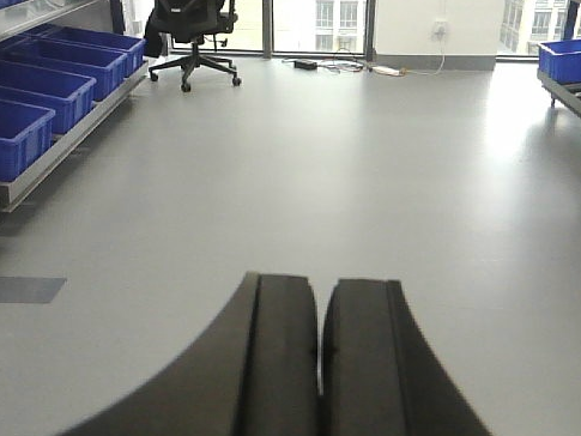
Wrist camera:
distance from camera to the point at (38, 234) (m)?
2.11
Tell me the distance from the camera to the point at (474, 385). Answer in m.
1.45
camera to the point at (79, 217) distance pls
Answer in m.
2.23
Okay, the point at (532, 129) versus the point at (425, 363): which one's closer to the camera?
point at (425, 363)
